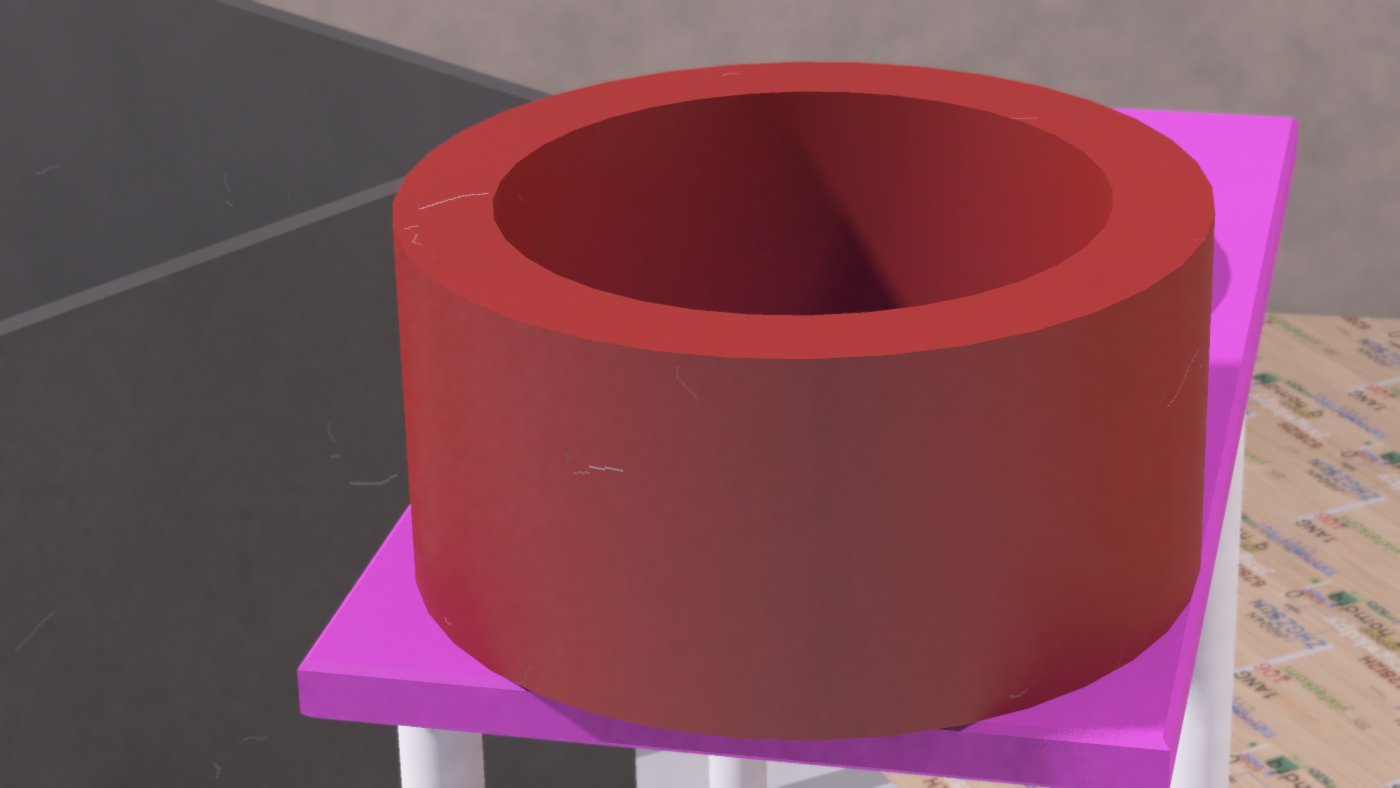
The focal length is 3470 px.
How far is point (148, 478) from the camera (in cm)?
71.8
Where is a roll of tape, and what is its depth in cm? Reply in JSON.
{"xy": [806, 444], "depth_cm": 38.5}
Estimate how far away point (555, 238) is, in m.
0.451
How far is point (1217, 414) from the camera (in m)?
0.479
